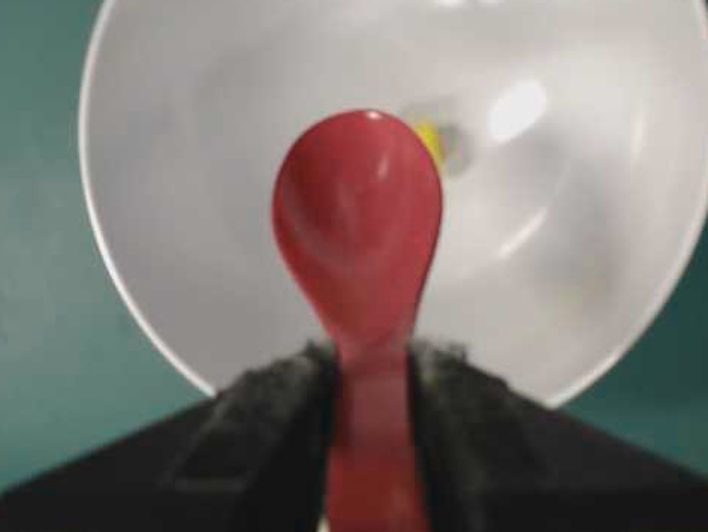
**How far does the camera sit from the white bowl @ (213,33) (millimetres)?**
249

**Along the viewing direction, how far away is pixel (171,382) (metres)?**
0.307

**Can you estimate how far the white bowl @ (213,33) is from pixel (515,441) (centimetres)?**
17.5

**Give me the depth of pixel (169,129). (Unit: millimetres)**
244

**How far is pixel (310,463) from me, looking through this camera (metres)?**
0.116

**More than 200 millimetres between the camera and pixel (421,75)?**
Yep.

